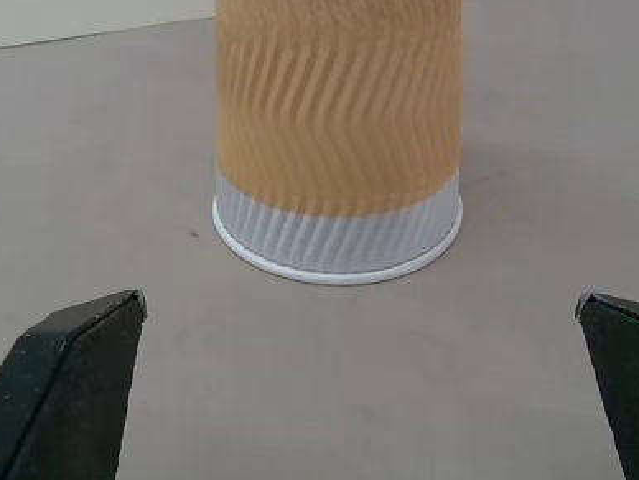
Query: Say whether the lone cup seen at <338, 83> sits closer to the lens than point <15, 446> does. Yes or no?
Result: No.
